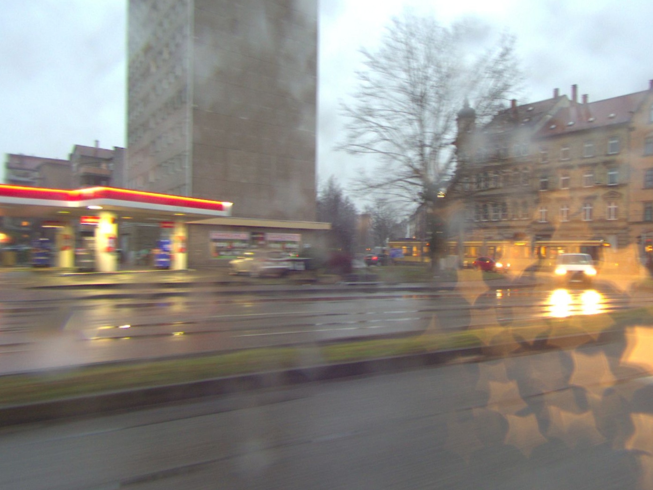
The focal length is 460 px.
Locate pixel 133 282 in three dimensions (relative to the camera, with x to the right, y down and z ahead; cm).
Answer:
(-815, 152, 2000)

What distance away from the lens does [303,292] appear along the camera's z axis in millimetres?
23103

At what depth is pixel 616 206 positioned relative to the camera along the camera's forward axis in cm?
4981

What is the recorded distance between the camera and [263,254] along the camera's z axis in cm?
2450

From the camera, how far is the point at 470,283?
24024mm

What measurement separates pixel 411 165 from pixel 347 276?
982 centimetres

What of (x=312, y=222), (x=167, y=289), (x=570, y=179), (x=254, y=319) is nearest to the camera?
(x=254, y=319)

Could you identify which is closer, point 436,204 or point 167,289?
point 167,289

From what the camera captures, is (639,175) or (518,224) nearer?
(639,175)

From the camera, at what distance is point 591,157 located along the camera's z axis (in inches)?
2049

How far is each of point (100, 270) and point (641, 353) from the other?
27179 mm

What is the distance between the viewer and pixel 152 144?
5030cm

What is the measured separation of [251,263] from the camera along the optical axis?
25152 mm

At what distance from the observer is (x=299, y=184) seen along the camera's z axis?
45.3 m

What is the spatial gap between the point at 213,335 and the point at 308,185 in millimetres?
20514

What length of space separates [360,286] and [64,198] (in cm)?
1673

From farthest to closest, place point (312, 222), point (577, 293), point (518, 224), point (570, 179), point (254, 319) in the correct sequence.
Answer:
point (518, 224), point (570, 179), point (312, 222), point (577, 293), point (254, 319)

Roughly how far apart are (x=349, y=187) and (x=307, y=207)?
14.0 m

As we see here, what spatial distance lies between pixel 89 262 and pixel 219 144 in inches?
679

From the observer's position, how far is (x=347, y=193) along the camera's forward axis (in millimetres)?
32095

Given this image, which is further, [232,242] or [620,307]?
[232,242]

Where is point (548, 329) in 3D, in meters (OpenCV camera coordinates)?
(3.59, 1.32, 7.25)

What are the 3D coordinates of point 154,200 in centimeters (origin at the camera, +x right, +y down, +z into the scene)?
(-956, -240, 2634)
